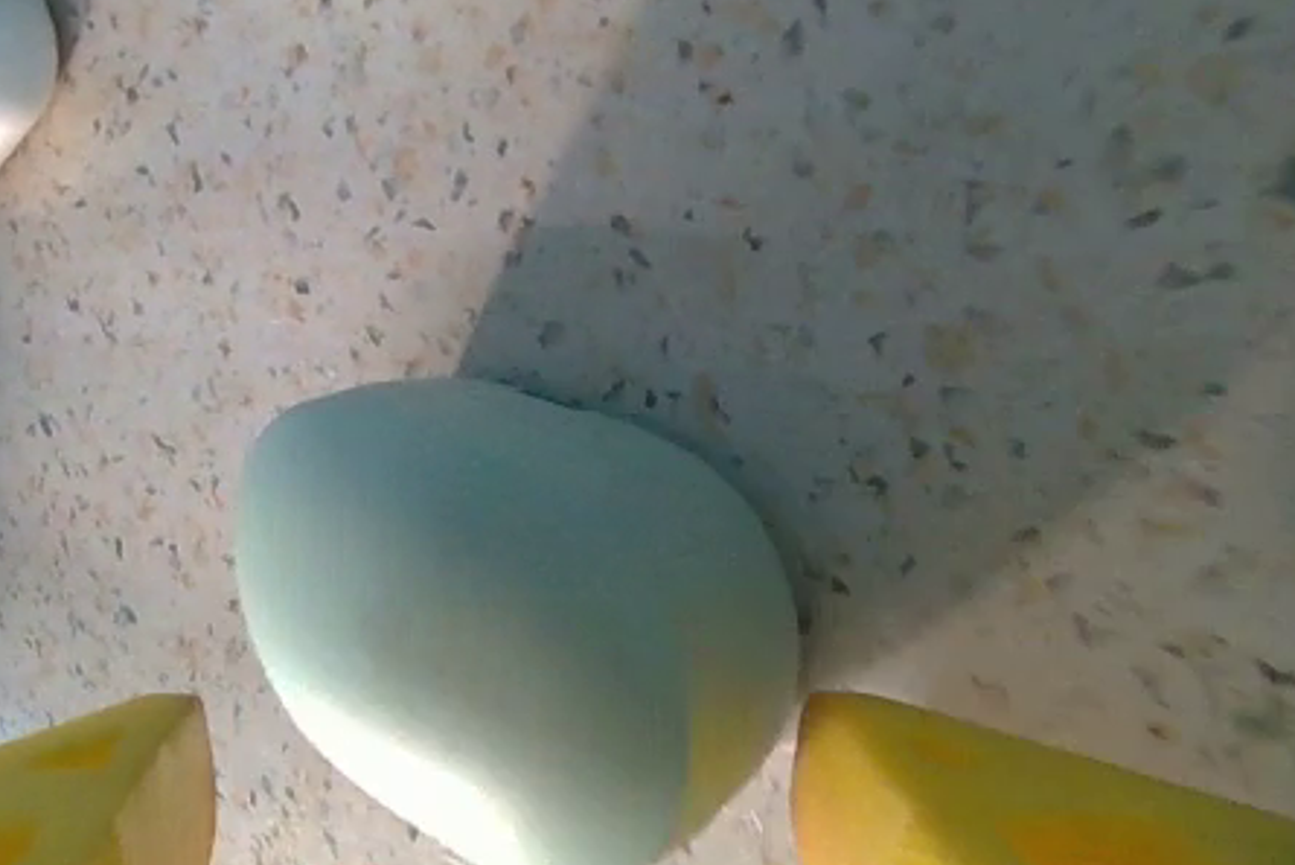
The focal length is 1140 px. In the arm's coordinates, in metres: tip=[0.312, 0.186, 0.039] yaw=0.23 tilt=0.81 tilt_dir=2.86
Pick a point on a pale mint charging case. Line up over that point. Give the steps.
Pale mint charging case: at (513, 627)
Spot straight below the gripper: (517, 748)
Gap right in the picture ≈ -0.002 m
Gap up in the picture ≈ 0.011 m
Picture right, in the arm's axes = (cos(yaw), sin(yaw)) = (cos(0.23), sin(0.23)) = (0.974, 0.228)
Picture up, in the arm's axes = (-sin(yaw), cos(yaw)) = (-0.228, 0.974)
Move = gap right * picture right + gap up * picture up = -0.002 * (0.974, 0.228) + 0.011 * (-0.228, 0.974) = (-0.004, 0.010) m
New position = tip + move = (0.312, 0.186) + (-0.004, 0.010) = (0.308, 0.196) m
Length of the move = sqrt((-0.004)^2 + 0.010^2) = 0.011 m
Lined up already (within 0.02 m)? 0.011 < 0.02, so yes
